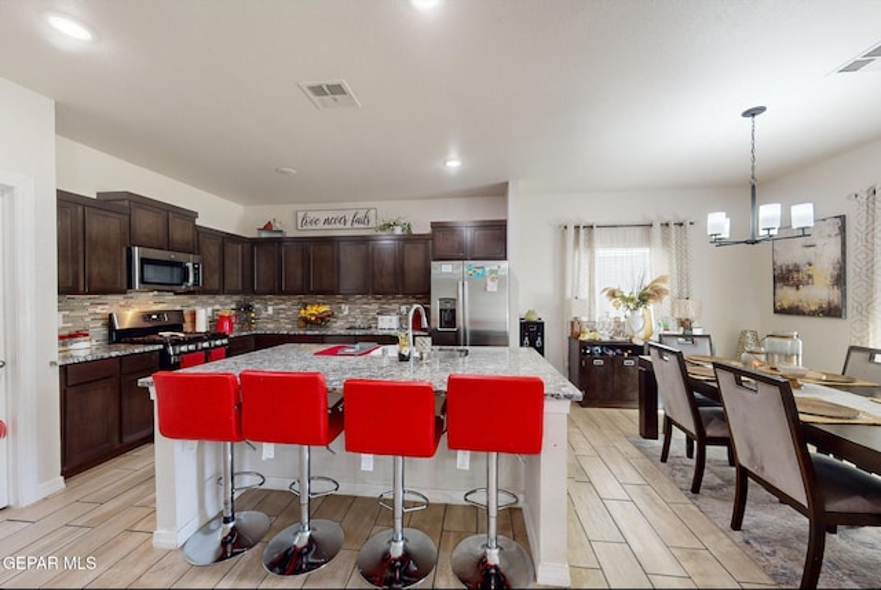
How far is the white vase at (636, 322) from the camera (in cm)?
453.5
